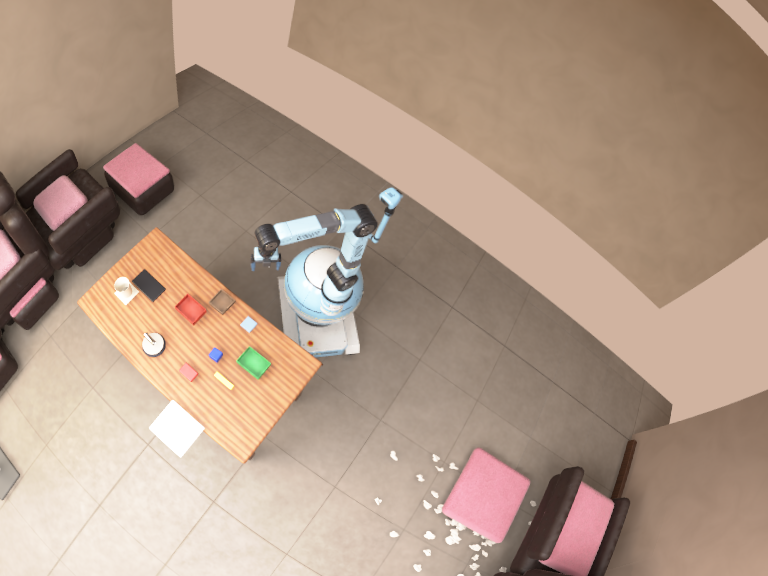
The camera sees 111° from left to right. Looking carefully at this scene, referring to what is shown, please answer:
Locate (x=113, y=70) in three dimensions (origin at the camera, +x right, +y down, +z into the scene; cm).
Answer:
(-239.3, -192.4, 256.8)

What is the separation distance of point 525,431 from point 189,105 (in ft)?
15.480

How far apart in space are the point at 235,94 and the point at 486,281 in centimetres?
345.6

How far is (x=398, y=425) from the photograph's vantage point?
283.7 cm

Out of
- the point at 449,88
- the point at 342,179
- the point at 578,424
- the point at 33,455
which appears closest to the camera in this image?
the point at 33,455

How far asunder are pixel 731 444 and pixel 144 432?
4.384 metres

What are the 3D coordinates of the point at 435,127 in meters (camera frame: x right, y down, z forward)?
(0.625, -1.947, 4.523)

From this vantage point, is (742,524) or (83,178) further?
(83,178)

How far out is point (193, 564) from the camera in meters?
1.968

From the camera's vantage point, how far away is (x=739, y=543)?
1459mm

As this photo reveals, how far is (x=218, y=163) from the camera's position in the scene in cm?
346.6

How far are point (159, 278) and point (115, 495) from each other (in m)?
1.566

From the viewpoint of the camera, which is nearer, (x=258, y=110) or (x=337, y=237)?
(x=337, y=237)

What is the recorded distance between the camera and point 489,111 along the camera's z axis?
3985 mm

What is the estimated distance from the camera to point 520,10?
2976mm

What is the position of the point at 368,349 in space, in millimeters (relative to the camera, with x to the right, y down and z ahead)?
(-120, 477, 3053)

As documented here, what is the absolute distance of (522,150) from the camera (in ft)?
13.469

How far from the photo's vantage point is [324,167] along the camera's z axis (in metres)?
3.789

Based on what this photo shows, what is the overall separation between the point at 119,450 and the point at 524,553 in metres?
2.937

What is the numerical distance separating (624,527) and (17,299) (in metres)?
5.244

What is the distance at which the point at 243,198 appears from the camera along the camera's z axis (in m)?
3.364

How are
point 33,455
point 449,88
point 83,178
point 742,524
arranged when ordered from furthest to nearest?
point 449,88, point 83,178, point 33,455, point 742,524

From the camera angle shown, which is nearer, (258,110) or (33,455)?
(33,455)
